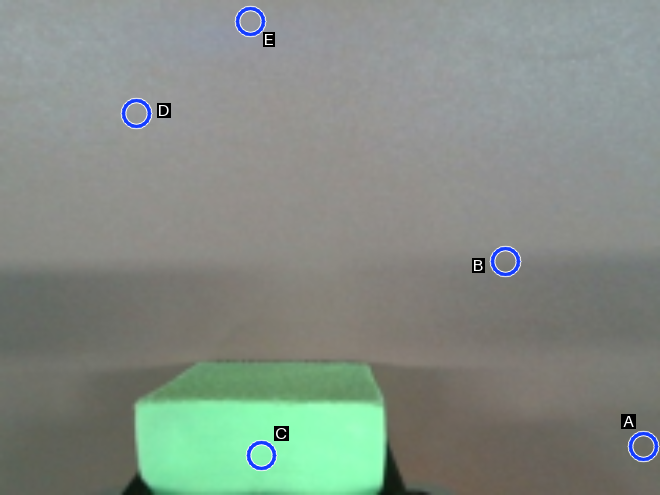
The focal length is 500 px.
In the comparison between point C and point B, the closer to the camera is point C.
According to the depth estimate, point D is 171 mm from the camera.
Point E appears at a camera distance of 167 mm.
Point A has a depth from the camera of 188 mm.
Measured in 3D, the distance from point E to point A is 208 mm.
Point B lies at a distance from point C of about 110 mm.
